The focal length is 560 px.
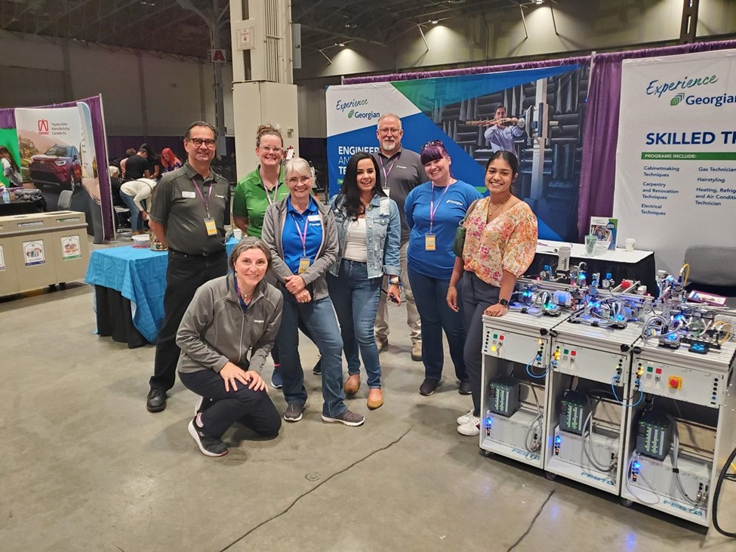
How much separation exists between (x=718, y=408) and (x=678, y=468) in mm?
305

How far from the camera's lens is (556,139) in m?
4.65

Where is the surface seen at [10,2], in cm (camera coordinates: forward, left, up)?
(1309, 837, 639)

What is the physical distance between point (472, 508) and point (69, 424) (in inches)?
87.3

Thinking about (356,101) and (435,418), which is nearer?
(435,418)

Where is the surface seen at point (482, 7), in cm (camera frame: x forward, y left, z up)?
(1291, -265, 620)

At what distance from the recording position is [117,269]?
4.22m

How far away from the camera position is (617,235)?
438 cm

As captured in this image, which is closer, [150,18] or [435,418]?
[435,418]

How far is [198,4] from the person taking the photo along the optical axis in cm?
1334

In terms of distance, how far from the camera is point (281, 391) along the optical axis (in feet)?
11.4

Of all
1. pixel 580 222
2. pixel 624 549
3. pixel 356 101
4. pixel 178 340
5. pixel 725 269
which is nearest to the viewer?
pixel 624 549

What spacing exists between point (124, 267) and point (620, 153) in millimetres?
3834

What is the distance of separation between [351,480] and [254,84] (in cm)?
369

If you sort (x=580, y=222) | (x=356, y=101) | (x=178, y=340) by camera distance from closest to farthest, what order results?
(x=178, y=340) → (x=580, y=222) → (x=356, y=101)

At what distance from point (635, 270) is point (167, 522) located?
11.0ft

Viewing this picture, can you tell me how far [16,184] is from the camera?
1027 centimetres

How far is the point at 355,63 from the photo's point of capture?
1655 centimetres

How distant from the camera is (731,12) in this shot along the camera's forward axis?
9828 mm

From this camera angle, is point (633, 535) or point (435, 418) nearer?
point (633, 535)

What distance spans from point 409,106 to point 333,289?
3.19 m

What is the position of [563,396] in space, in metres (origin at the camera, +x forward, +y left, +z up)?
(2.52, -0.88, -0.54)

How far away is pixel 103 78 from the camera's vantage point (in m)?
16.9
